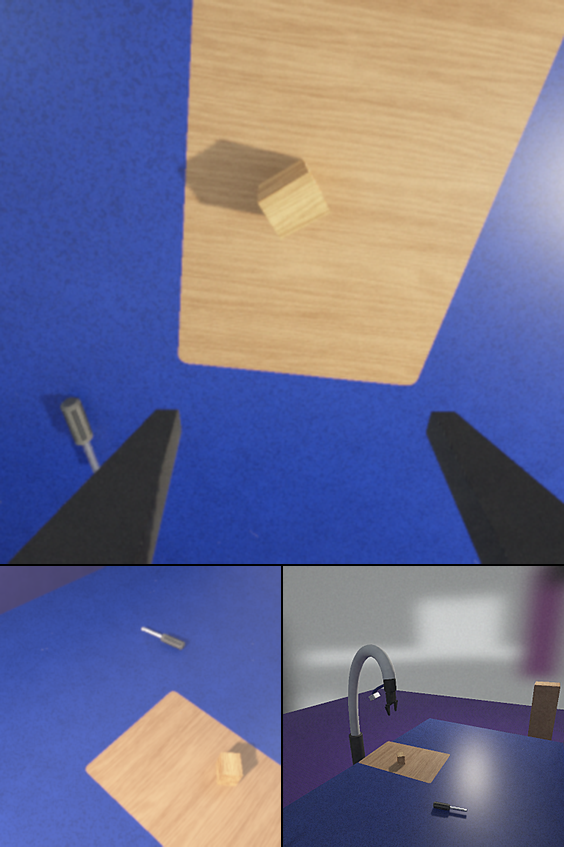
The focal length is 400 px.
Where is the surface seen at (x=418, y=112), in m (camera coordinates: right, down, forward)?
(0.110, -0.138, 0.329)

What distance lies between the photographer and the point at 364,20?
0.296 meters

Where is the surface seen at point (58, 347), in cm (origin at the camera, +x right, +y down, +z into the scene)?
(-24.8, 7.2, 42.7)

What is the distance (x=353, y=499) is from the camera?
58.1cm

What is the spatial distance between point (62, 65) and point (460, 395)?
1.717 ft

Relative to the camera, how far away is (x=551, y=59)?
31.6 centimetres

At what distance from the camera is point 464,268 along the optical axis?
402 mm

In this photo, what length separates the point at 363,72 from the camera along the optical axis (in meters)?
0.313

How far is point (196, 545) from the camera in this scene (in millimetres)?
626

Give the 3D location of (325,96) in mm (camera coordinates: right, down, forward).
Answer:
(34, -148, 320)

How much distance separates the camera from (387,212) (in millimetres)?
370

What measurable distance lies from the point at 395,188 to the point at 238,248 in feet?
0.502

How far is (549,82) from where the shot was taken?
12.77 inches

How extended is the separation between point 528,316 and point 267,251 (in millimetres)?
287

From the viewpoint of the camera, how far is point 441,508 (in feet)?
1.965

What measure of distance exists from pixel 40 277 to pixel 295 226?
0.863 feet
